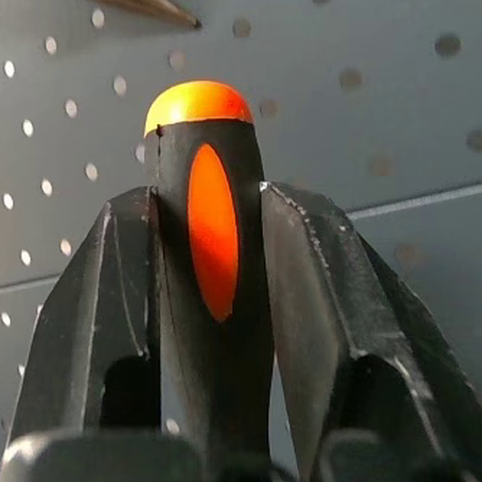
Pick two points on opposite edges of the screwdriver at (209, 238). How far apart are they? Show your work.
Real span ≈ 6.5 cm
Edges: (198, 81), (226, 456)
Apparent span = √((226 − 198)² + (456 − 81)²) = 376 px
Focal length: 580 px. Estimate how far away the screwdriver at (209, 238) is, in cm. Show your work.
Distance = focal length × real span ÷ apparent span = 580 × 6.5 ÷ 376 = 10.0 cm
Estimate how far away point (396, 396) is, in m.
0.061
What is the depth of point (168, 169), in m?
0.100
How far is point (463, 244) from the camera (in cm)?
14.9
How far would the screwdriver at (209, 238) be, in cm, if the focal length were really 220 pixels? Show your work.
Distance = focal length × real span ÷ apparent span = 220 × 6.5 ÷ 376 = 3.8 cm
